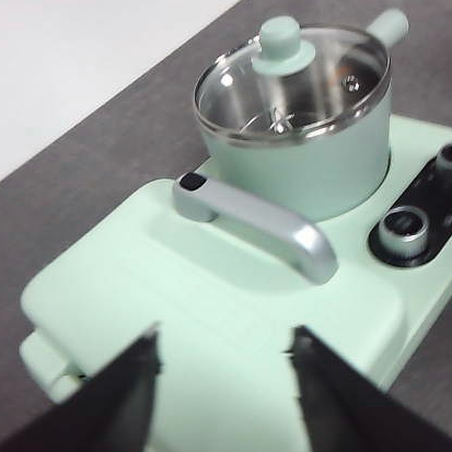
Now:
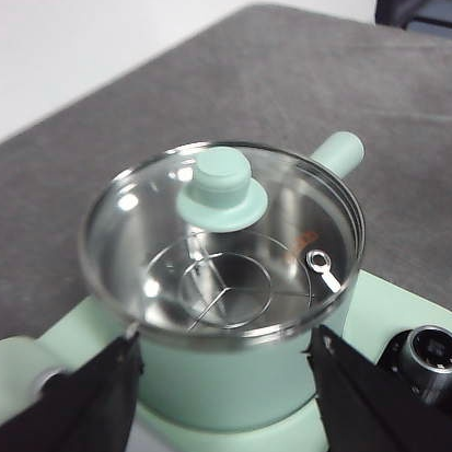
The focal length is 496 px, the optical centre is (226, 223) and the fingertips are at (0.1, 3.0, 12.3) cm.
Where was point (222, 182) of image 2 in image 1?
[279, 37]
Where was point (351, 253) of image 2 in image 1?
[380, 76]
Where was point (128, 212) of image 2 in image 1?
[227, 87]
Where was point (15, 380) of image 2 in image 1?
[168, 197]
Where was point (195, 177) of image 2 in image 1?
[262, 43]
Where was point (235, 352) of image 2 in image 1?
[299, 145]
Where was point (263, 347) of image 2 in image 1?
[316, 139]
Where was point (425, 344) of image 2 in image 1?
out of view
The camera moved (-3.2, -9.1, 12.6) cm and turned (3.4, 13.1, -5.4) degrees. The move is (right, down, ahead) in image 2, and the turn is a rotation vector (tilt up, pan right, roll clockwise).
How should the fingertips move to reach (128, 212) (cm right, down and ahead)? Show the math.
Same point in image 1: (227, 87)
Lens distortion: small
Without the rotation = (227, 87) rotated by (-3.4, -13.1, 5.4) degrees = (124, 111)
Parallax in y = 111 - 212 = -101 px
Pixels from centre = 111 - 223 = -112 px
Depth = (focal length * move down - pixels from centre * move ahead) / parallax = (496 * (-9.1) - (-112) * 12.6) / (-101) = (-4513.6 - (-1411.2)) / (-101) = -3102.4 / (-101) = 30.7 cm
Right of the camera = (x - centre x) * depth / focal length = (128 - 226) * 30.7 / 496 = -6.1 cm
Down from the camera = (y - centre y) * depth / focal length = (212 - 223) * 30.7 / 496 = -0.7 cm
From the fingertips = (right, down, depth) - fingertips = (-6.1, -0.7, 30.7) - (0.1, 3.0, 12.3) = (-6.2, -3.7, 18.4) cm
Between the fingers? no
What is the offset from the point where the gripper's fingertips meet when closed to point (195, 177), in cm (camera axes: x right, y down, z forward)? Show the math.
Same point in image 1: (262, 43)
Lens distortion: small
Without the rotation = (262, 43) rotated by (-3.4, -13.1, 5.4) degrees = (164, 74)
Parallax in y = 74 - 177 = -103 px
Pixels from centre = 74 - 223 = -149 px
Depth = (focal length * move down - pixels from centre * move ahead) / parallax = (496 * (-9.1) - (-149) * 12.6) / (-103) = (-4513.6 - (-1877.4)) / (-103) = -2636.2 / (-103) = 25.6 cm
Right of the camera = (x - centre x) * depth / focal length = (195 - 226) * 25.6 / 496 = -1.6 cm
Down from the camera = (y - centre y) * depth / focal length = (177 - 223) * 25.6 / 496 = -2.4 cm
From the fingertips = (right, down, depth) - fingertips = (-1.6, -2.4, 25.6) - (0.1, 3.0, 12.3) = (-1.7, -5.4, 13.3) cm
Between the fingers? no
